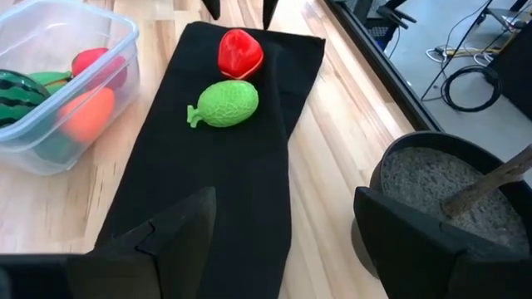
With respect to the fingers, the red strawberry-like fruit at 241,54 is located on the left.
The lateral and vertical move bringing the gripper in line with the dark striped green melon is 20.5 centimetres left and 2.5 centimetres up.
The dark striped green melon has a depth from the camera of 21.6 centimetres.
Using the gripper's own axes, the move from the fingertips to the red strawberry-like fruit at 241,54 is 4.0 centimetres left, 5.1 centimetres up and 26.3 centimetres forward.
